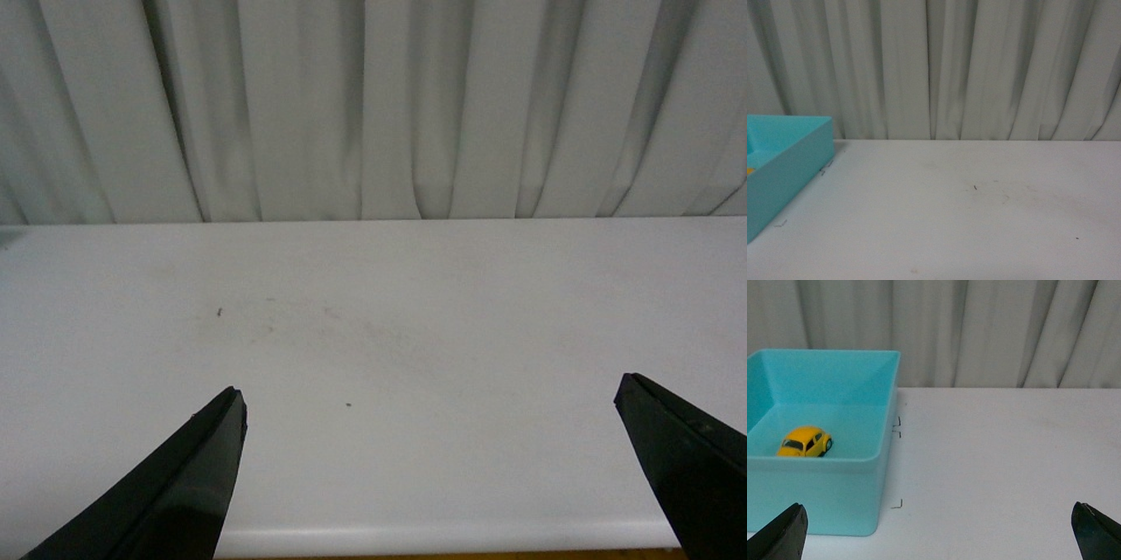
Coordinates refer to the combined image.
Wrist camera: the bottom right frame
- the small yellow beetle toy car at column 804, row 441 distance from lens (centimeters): 39.4
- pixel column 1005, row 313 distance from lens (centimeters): 59.8
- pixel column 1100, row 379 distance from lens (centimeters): 67.4
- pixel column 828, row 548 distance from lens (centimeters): 31.8
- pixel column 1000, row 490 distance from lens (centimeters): 41.9
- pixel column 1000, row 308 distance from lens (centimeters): 59.2
